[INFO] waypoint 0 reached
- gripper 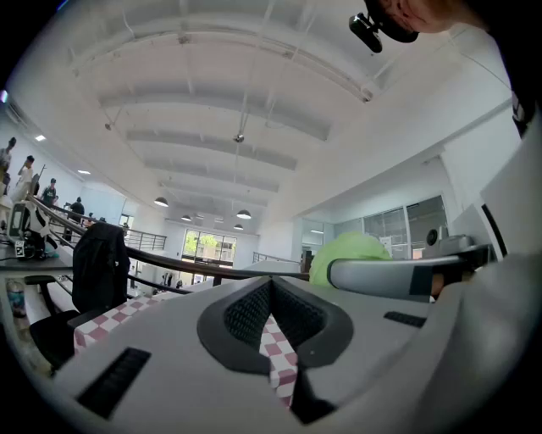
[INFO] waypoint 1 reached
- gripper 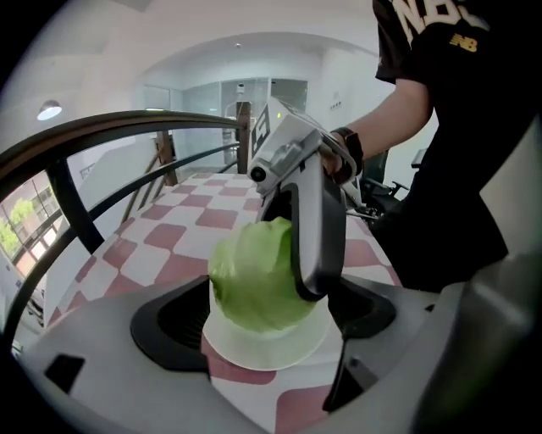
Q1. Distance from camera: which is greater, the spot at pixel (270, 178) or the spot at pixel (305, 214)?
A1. The spot at pixel (270, 178)

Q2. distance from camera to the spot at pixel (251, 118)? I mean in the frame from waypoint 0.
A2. 2.25 metres

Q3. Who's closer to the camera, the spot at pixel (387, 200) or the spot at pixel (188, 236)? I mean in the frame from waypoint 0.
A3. The spot at pixel (387, 200)

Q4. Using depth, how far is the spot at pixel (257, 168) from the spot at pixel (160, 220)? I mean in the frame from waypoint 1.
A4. 0.27 metres

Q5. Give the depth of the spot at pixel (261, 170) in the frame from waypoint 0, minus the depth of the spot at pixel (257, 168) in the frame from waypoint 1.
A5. 3.87 metres

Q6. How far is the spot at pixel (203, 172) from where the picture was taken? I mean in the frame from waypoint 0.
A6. 4.12 metres

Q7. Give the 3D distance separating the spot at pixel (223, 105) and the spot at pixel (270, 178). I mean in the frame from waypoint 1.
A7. 4.02 metres

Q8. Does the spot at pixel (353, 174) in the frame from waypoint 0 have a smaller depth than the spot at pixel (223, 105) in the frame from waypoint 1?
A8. Yes

